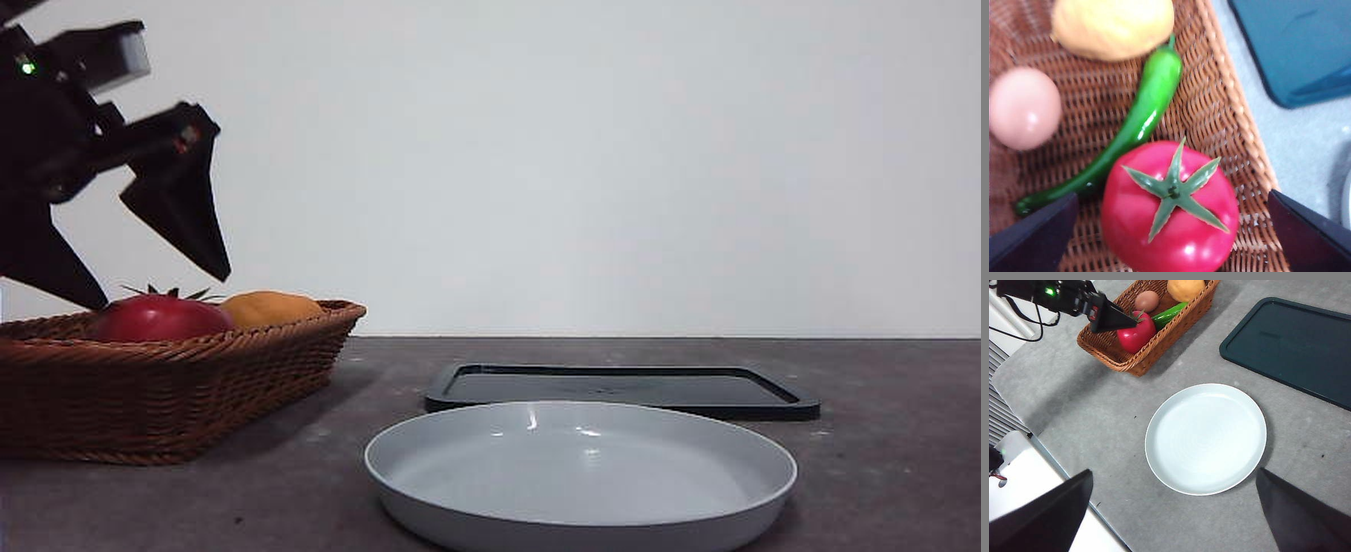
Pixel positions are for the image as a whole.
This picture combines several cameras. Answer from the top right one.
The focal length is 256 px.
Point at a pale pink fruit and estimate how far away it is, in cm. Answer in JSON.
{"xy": [1023, 108], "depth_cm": 16.5}
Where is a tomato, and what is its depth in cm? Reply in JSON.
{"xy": [1170, 206], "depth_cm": 12.9}
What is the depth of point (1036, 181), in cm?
18.8
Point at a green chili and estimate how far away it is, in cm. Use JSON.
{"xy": [1142, 112], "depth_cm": 18.7}
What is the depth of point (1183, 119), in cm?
22.6
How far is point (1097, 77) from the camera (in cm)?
22.3
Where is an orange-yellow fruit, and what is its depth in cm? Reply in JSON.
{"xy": [1112, 25], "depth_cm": 18.1}
